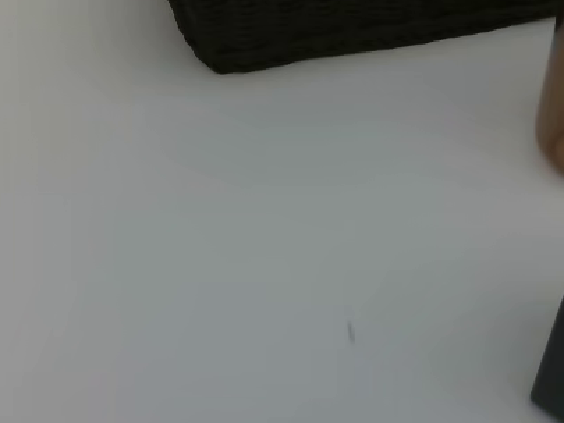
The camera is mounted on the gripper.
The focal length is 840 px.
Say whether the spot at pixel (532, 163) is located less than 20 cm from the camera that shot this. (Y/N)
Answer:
N
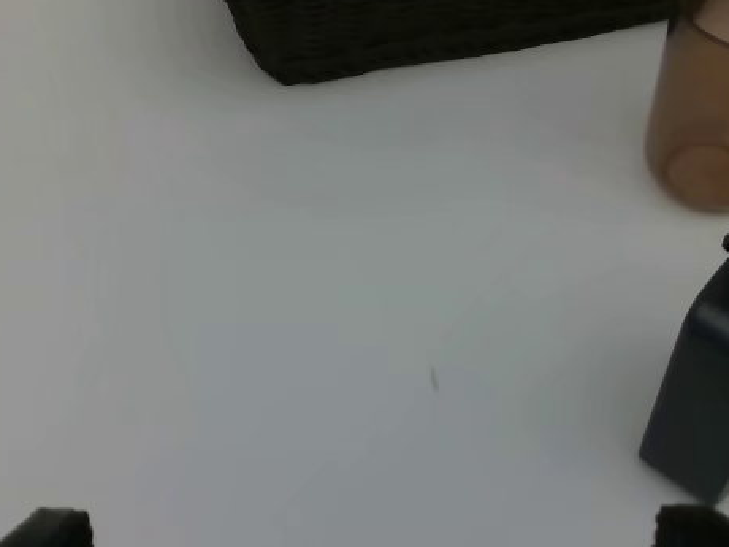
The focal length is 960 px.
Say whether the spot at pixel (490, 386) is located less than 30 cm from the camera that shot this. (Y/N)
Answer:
N
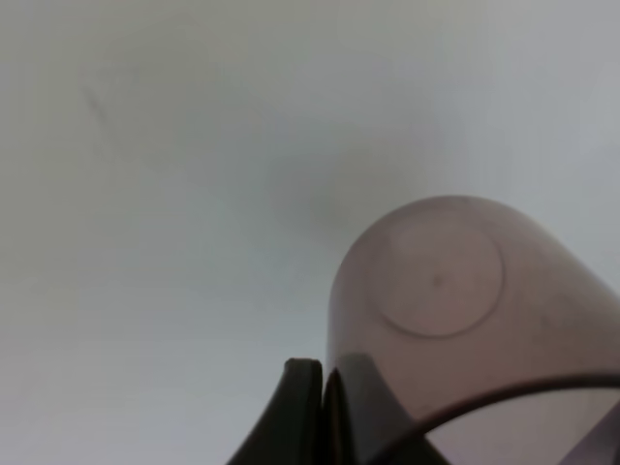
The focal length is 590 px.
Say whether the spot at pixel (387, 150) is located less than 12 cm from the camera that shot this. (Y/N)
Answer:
N
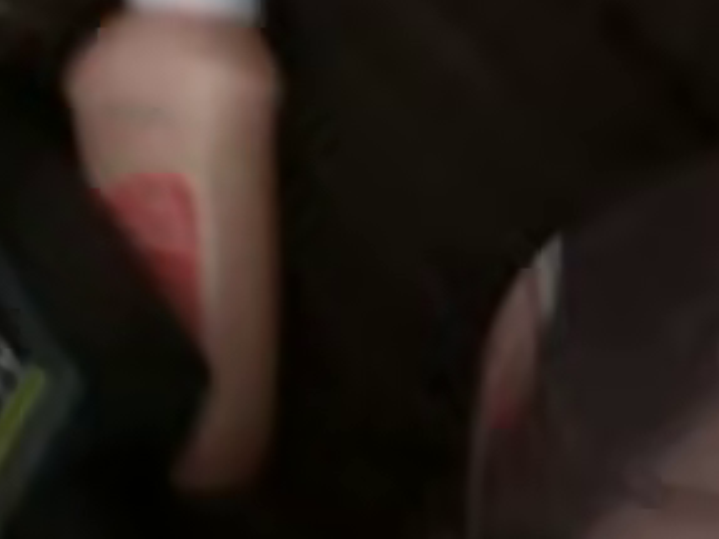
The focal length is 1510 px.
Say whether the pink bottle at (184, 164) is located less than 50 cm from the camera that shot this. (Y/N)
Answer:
Y
